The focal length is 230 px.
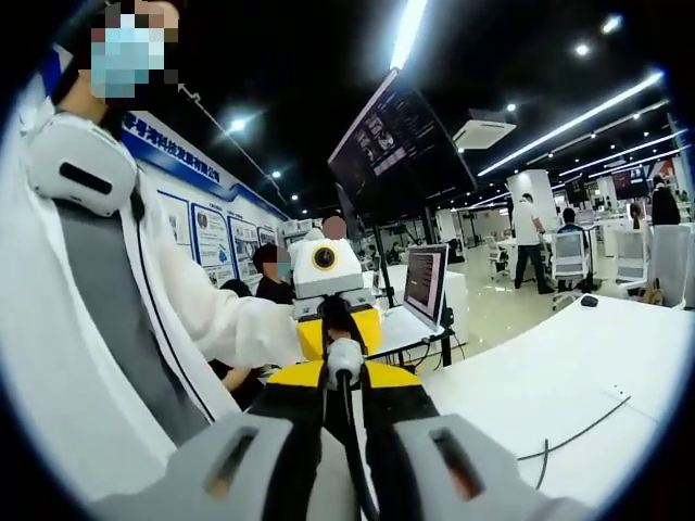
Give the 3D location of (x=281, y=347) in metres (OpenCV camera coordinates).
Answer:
(-0.102, 0.133, 0.326)

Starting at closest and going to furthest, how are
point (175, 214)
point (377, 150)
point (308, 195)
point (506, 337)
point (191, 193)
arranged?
point (377, 150)
point (175, 214)
point (191, 193)
point (506, 337)
point (308, 195)

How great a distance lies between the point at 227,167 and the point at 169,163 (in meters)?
1.221

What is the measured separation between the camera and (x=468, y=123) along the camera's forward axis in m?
2.205

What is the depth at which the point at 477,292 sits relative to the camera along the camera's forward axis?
11.946 ft

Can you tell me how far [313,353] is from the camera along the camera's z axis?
17.8 cm

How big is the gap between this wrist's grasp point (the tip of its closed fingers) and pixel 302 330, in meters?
0.081

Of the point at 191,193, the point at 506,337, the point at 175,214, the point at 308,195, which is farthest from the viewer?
the point at 308,195

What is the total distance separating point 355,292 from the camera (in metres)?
0.238

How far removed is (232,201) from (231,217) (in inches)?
9.28

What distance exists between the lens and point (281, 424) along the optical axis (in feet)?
0.178

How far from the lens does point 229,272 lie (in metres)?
2.127

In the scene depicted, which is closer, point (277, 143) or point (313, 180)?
point (277, 143)

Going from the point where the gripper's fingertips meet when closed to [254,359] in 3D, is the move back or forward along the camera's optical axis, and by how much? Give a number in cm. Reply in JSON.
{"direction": "forward", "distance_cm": 20.3}

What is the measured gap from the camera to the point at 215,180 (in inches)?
85.55

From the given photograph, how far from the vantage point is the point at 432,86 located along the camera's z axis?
186.1cm

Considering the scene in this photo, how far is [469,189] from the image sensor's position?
44.5 cm

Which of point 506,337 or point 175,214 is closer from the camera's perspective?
point 175,214

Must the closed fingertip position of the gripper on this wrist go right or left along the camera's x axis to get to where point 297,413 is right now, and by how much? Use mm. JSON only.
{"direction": "left", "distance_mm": 21}

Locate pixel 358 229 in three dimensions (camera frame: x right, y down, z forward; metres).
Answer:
(0.077, -0.222, 1.563)

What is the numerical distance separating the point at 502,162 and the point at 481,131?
2084mm

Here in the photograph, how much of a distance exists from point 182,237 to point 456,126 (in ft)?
10.841

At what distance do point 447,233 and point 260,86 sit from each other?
207.27 inches

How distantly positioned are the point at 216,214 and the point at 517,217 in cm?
406.9

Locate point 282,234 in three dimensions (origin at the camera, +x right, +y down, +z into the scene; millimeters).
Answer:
(-1286, -534, 4407)

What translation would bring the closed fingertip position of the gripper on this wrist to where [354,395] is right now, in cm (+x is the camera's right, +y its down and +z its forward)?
(1.7, 33.5, 47.0)

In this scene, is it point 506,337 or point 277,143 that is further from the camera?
point 277,143
